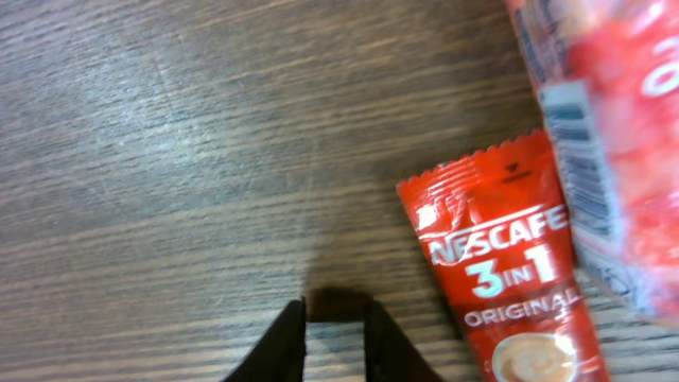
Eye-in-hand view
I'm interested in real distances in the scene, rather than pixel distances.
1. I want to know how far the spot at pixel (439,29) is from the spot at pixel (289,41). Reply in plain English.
Roughly 3.6 cm.
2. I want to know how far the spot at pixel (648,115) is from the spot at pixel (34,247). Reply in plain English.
Roughly 16.2 cm.
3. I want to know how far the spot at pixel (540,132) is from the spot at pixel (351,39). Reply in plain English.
Roughly 4.7 cm.
